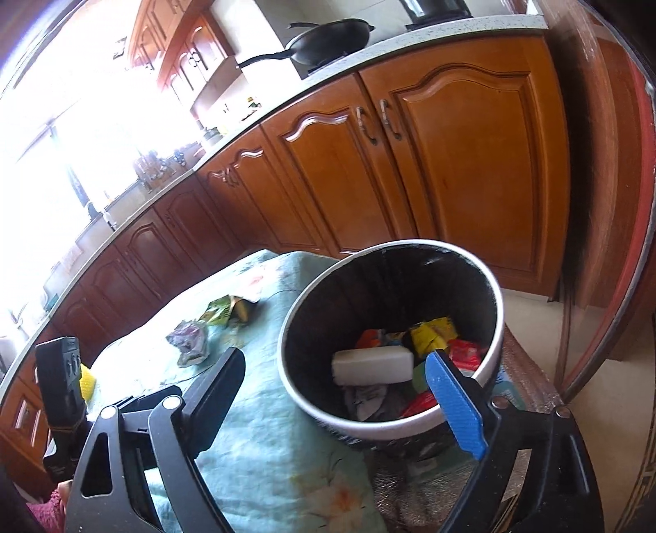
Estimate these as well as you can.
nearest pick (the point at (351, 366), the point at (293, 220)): The point at (351, 366)
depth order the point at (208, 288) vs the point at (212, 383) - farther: The point at (208, 288)
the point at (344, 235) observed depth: 98 cm
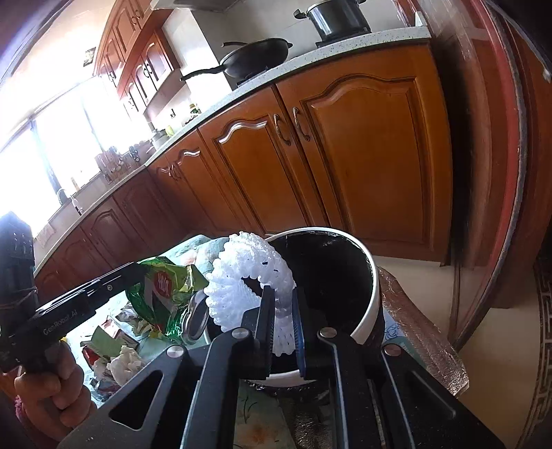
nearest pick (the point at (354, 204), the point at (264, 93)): The point at (264, 93)
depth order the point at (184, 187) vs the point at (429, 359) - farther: The point at (184, 187)
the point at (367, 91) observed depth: 42 cm
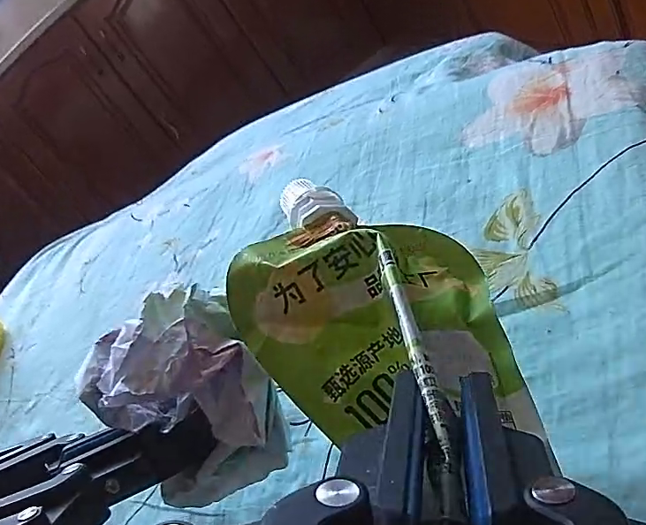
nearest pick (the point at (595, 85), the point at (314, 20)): The point at (595, 85)
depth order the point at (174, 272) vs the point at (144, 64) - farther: The point at (144, 64)
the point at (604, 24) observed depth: 77 cm
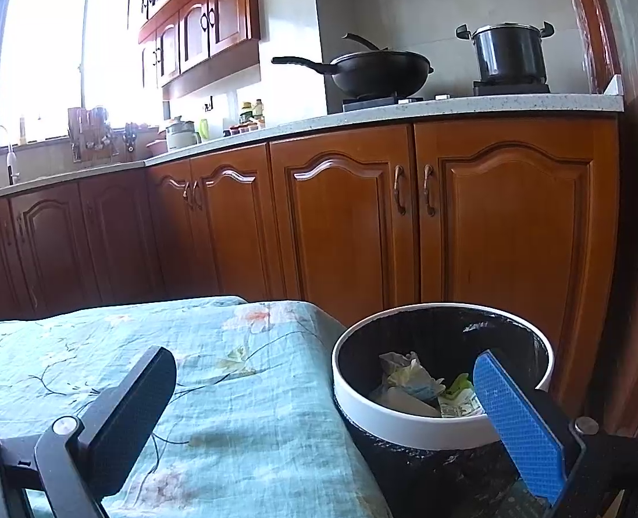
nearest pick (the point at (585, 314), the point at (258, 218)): The point at (585, 314)
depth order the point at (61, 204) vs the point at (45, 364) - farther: The point at (61, 204)
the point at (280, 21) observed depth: 122 cm
